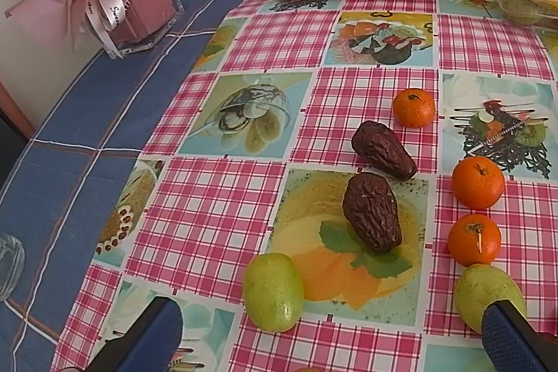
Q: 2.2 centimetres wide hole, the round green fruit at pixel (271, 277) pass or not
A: no
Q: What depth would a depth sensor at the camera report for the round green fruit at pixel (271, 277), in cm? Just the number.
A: 21.4
